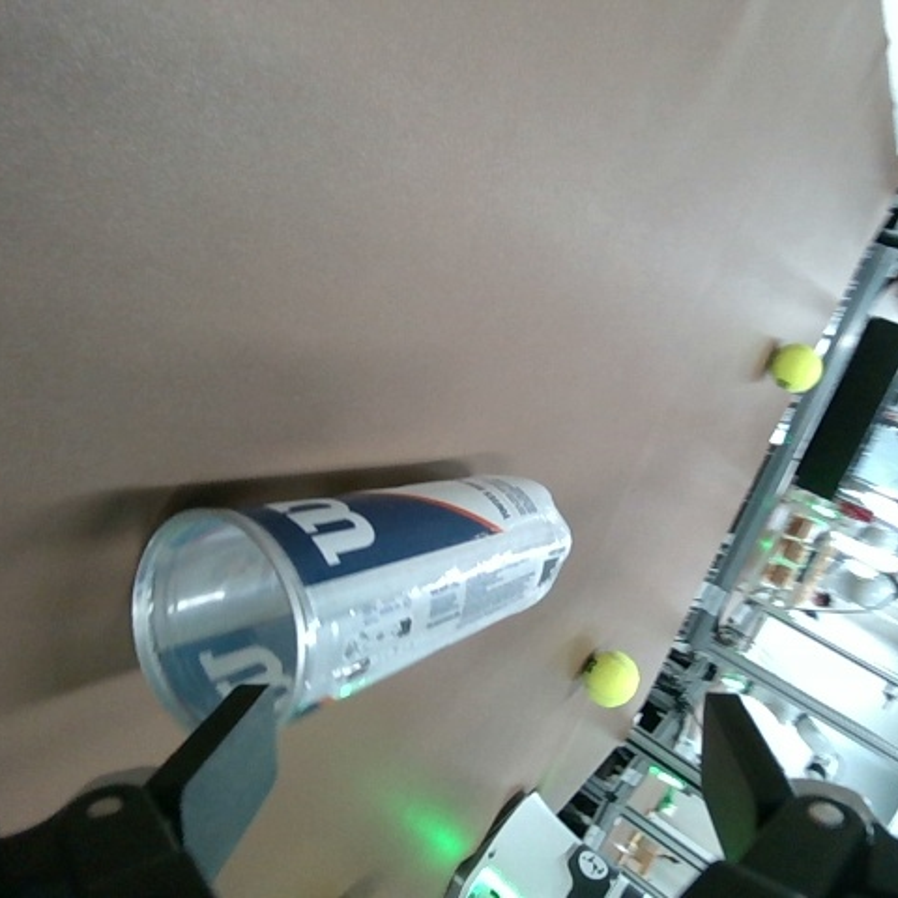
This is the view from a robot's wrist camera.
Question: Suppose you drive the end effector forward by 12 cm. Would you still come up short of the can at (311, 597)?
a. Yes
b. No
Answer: b. No

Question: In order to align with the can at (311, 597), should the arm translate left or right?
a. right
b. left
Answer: b. left

